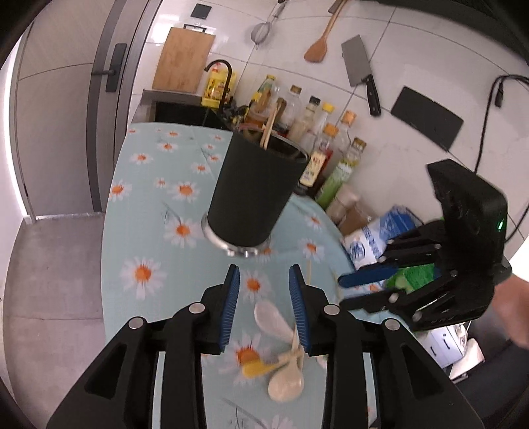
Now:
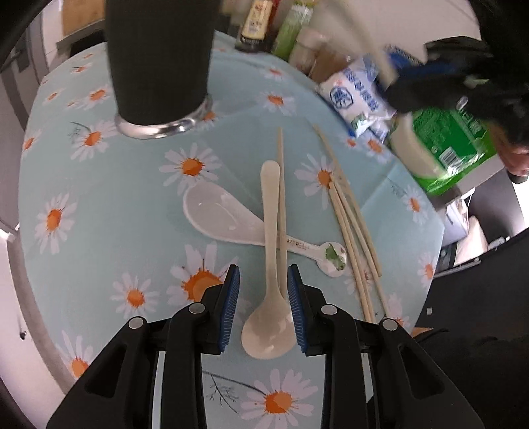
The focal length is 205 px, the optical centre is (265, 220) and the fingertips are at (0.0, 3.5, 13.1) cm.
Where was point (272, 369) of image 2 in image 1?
[275, 415]
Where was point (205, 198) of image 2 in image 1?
[265, 310]
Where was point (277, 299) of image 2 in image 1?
[295, 370]
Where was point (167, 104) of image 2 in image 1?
[242, 232]
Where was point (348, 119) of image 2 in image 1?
[358, 268]
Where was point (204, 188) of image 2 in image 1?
[264, 305]
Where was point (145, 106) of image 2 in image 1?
[227, 224]
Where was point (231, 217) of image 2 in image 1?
[275, 323]
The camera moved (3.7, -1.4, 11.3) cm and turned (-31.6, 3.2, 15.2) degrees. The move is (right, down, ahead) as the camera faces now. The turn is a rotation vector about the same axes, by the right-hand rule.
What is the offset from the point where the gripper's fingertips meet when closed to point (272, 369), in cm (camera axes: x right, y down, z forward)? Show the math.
Match in image 1: (275, 415)
Lens distortion: too large to triangulate
Depth ≈ 12.0 cm
Right of the camera ≈ 0.5 cm
Down from the camera ≈ 10.9 cm
Offset = (right, down, depth) − fingertips = (0.5, 10.9, 12.0) − (0.0, 3.5, 13.1) = (0.5, 7.4, -1.1) cm
Is that point where the fingertips would close? no
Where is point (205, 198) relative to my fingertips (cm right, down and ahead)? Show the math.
Match in image 1: (265, 310)
Lens distortion: small
Corrected for the turn = (265, 310) rotated by (31.6, -3.2, -15.2) degrees = (261, 191)
Parallax in x = 261 − 205 = 56 px
Pixels from centre = 261 − 265 = -4 px
Depth = (focal length × move right − pixels from centre × move ahead) / parallax = (205 × 3.7 − (-4) × 11.3) / 56 = (758.5 − (-45.2)) / 56 = 803.7 / 56 = 14.4 cm
Right of the camera = (x − centre x) × depth / focal length = (205 − 265) × 14.4 / 205 = -4.2 cm
Down from the camera = (y − centre y) × depth / focal length = (198 − 220) × 14.4 / 205 = -1.5 cm
Offset = (right, down, depth) − fingertips = (-4.2, -1.5, 14.4) − (0.0, 3.5, 13.1) = (-4.2, -5.0, 1.3) cm
Is that point where the fingertips would close? no
